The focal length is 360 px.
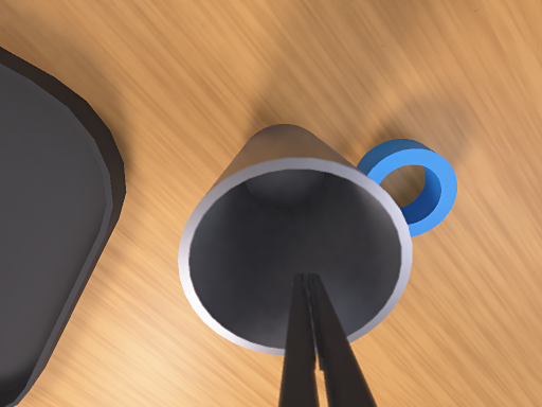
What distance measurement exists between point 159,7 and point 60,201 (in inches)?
4.41

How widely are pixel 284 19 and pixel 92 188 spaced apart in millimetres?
128

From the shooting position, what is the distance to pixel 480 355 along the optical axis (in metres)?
0.245

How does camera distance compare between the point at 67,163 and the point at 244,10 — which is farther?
the point at 67,163

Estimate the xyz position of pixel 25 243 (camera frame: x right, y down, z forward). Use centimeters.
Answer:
(-13.9, 2.3, 20.5)

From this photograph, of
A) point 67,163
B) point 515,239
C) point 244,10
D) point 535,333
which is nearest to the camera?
point 244,10

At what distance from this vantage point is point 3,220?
0.652 feet

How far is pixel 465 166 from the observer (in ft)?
0.625

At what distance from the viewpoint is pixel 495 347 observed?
0.242 meters

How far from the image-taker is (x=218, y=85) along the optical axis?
173mm

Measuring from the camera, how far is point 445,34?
16.5cm

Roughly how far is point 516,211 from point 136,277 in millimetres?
222

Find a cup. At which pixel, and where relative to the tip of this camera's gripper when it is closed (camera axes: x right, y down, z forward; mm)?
[292, 240], offset (0, -5, 63)

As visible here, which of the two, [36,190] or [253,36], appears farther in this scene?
[36,190]

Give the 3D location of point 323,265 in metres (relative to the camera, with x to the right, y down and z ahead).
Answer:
(0.022, 0.025, 0.149)

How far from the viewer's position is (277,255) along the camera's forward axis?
0.160m

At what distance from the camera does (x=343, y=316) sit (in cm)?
12.4

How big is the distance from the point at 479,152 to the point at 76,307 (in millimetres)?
251
